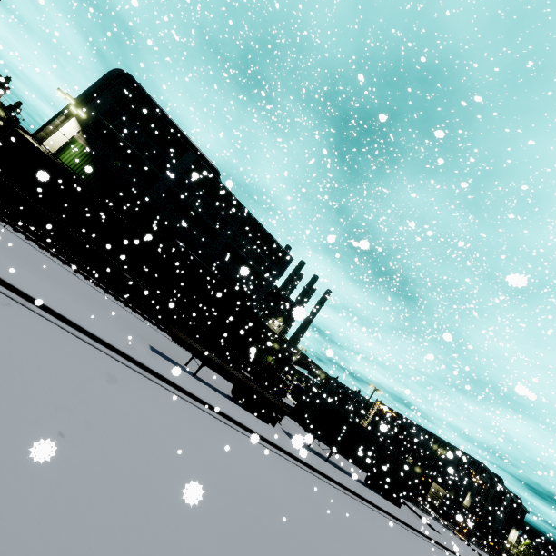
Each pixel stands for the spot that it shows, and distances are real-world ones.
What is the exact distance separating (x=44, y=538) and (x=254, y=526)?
16.5 ft

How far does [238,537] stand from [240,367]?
23.9 m

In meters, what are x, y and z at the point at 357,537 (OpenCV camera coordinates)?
(3.12, 10.26, 11.52)

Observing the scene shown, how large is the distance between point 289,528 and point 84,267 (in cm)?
2235

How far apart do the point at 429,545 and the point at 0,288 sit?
29.6m

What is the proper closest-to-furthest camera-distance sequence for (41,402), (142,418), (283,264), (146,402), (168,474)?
(41,402) → (168,474) → (142,418) → (146,402) → (283,264)

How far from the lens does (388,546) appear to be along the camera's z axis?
528 inches

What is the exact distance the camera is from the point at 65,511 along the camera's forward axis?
3924 millimetres

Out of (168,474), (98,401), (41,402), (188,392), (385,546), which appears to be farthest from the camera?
(385,546)

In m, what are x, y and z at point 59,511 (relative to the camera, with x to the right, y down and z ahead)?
(-2.93, 3.12, 3.86)

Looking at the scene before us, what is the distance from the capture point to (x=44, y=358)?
7.08 m

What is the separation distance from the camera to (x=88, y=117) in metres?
25.2

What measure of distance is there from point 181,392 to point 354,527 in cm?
937

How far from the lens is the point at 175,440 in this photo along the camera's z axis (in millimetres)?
8083

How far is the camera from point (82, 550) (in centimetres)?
361

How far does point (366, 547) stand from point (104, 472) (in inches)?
444

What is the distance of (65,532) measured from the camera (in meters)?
3.66

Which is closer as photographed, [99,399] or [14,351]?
[14,351]

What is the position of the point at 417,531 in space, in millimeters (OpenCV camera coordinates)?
(10314, 18859, 21683)

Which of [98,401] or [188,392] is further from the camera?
[188,392]

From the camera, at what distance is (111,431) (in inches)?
249

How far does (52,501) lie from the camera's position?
12.8 ft

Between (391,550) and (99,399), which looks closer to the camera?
(99,399)
